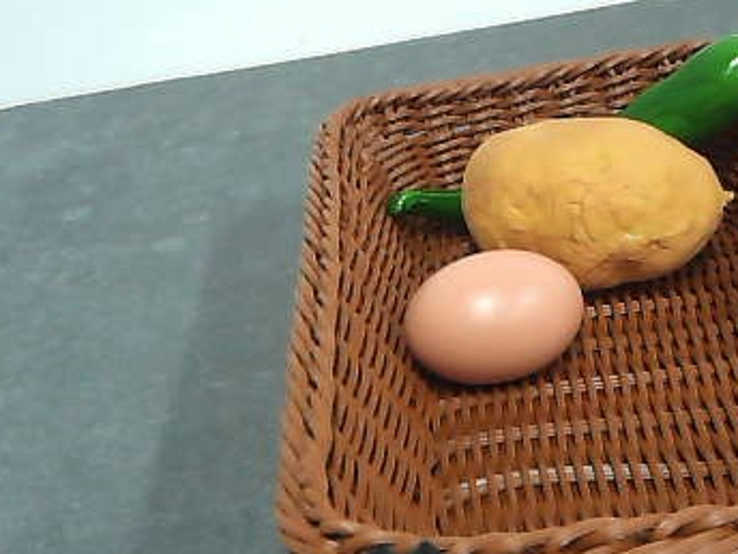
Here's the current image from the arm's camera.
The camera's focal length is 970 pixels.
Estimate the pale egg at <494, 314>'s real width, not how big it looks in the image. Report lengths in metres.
approx. 0.043 m
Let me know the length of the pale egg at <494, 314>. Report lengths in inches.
approx. 2.4 in
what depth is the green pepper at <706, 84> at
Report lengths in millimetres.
approx. 381 mm
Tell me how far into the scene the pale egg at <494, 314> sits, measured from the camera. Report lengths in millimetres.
approx. 310 mm
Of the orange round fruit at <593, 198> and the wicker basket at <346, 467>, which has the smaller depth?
the wicker basket
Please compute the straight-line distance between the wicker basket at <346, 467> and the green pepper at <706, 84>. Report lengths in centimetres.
approx. 23.1 cm
